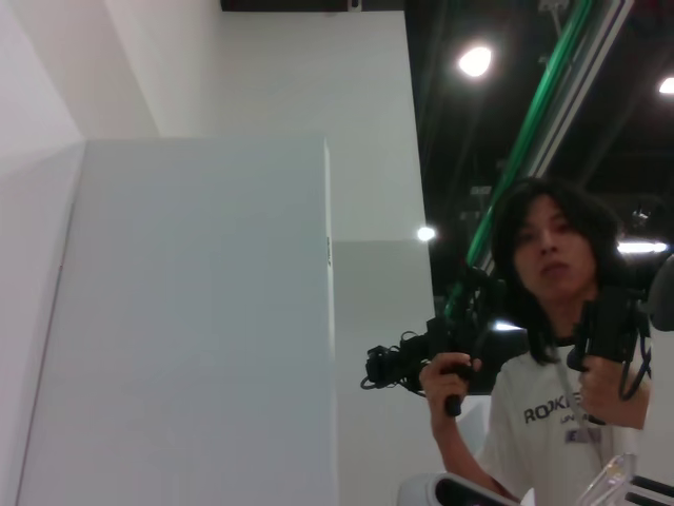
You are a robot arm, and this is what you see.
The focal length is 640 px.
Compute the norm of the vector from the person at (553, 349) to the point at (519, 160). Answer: roughly 2.50 metres
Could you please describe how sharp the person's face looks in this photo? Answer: The person's face looks somewhat soft and blurry.
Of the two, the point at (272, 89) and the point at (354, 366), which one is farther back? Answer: the point at (272, 89)
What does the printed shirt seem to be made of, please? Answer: Fabric, probably cotton
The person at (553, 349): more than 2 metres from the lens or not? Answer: no
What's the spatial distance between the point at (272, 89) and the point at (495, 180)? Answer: roughly 2.65 metres
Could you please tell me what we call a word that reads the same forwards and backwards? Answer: A palindrome
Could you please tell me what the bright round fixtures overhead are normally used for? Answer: Lighting the space
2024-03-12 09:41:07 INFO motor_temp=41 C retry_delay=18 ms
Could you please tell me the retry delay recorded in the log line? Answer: The retry delay recorded is 18 ms.
